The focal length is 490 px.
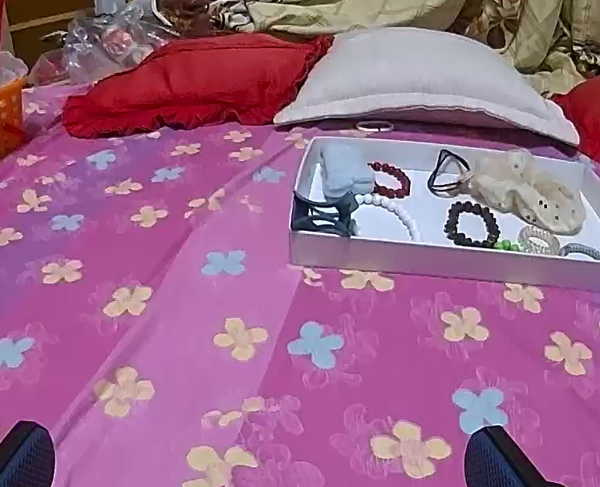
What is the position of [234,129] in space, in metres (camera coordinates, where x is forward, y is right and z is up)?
(0.677, -0.089, 0.161)

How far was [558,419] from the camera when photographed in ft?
0.887

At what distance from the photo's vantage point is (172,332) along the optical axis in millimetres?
338

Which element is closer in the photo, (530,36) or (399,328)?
(399,328)

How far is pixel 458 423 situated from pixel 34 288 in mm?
351

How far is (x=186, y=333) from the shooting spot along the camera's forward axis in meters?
0.338

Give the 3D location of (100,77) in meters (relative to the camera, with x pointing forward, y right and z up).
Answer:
(0.969, -0.421, 0.370)

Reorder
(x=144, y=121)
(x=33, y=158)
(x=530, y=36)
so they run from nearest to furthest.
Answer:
1. (x=33, y=158)
2. (x=144, y=121)
3. (x=530, y=36)

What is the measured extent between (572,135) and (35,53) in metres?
1.503

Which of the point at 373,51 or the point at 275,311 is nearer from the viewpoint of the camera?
the point at 275,311

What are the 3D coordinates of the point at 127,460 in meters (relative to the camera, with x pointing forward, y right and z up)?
(0.249, -0.097, -0.122)

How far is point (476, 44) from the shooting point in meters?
0.727

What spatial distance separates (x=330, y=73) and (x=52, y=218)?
420mm

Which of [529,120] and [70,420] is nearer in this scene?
[70,420]

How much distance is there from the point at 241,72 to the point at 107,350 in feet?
1.675

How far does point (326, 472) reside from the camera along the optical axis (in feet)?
0.812

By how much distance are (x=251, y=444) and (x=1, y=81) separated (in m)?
0.605

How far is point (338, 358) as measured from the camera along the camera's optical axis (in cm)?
32.0

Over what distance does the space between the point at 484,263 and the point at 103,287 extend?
31.1cm

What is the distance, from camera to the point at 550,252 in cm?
41.3

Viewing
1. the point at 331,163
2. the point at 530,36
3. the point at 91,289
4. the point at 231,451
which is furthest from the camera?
the point at 530,36

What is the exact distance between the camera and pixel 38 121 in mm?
733

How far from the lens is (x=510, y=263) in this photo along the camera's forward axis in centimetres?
38.1
